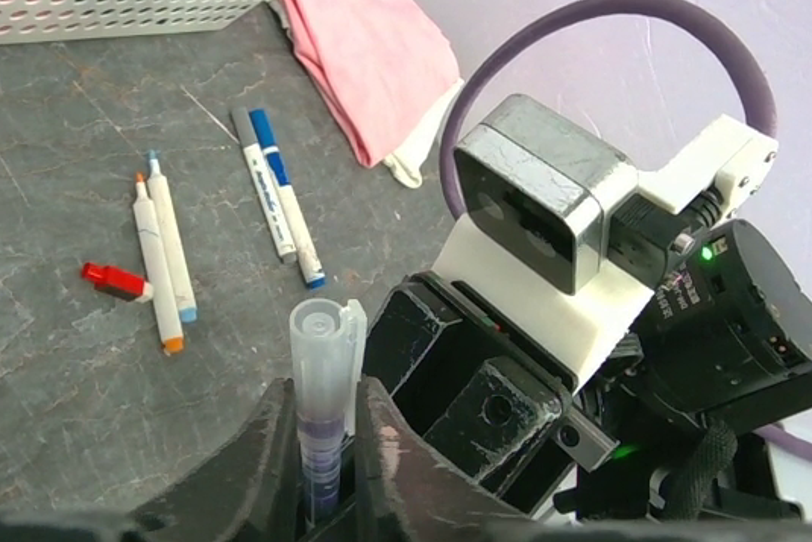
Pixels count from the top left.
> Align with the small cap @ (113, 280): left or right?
Looks like left.
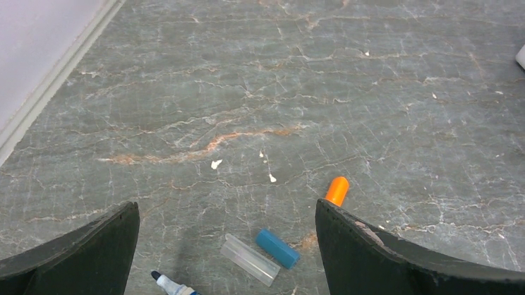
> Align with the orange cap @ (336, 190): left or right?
Looks like right.
